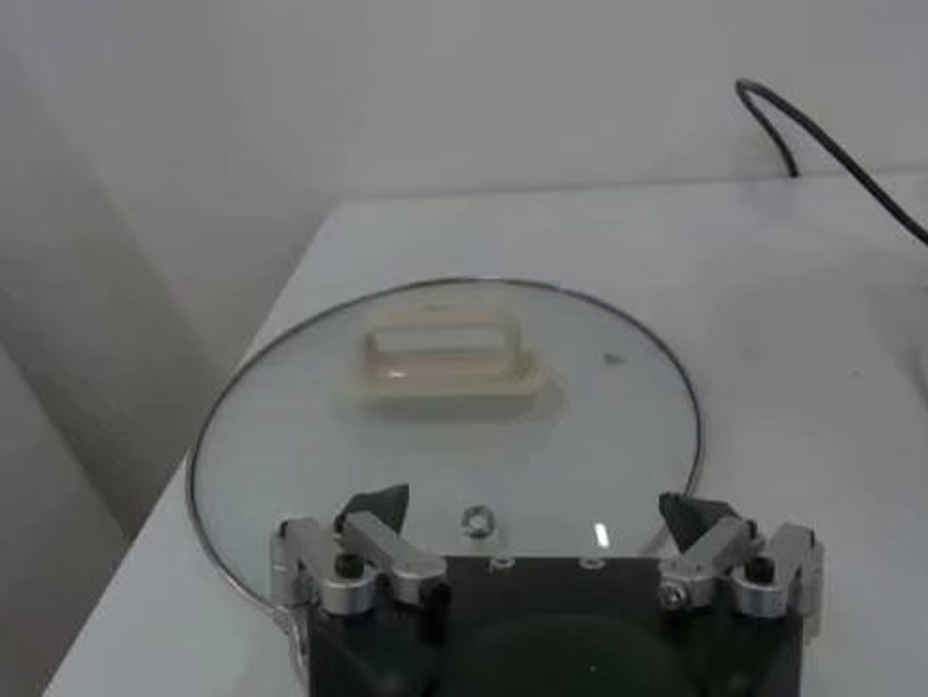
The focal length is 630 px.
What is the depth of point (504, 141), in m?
0.58
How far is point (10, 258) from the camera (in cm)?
66.6
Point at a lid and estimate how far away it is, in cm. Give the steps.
Position in the image: (561, 459)
Edges: (189, 463), (696, 396)
Apparent span = √((696 - 189)² + (463 - 396)²) = 511 px
Physical span ≈ 28.1 cm
Distance = focal length · physical span / apparent span = 630 · 28.1 / 511 = 34.6 cm
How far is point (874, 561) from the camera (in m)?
0.26
